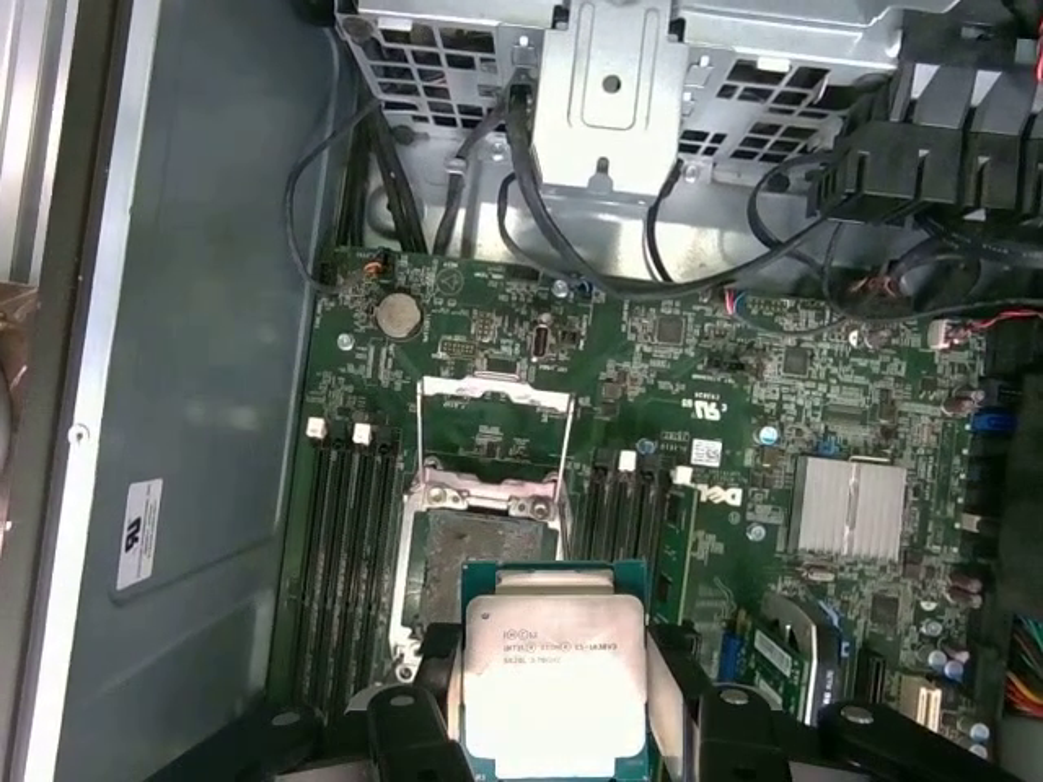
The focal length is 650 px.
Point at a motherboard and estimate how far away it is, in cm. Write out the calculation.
Pixel: (497, 414)
Endpoints: (292, 478), (961, 514)
Apparent span = √((961 − 292)² + (514 − 478)²) = 670 px
True span ≈ 30.1 cm
Distance = focal length × true span ÷ apparent span = 650 × 30.1 ÷ 670 = 29.2 cm
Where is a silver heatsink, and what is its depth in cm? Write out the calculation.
Pixel: (849, 504)
Endpoints: (794, 503), (901, 513)
Apparent span = √((901 − 794)² + (513 − 503)²) = 107 px
True span ≈ 4.6 cm
Distance = focal length × true span ÷ apparent span = 650 × 4.6 ÷ 107 = 27.9 cm
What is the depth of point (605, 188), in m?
0.21
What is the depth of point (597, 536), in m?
0.29
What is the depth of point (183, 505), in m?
0.21
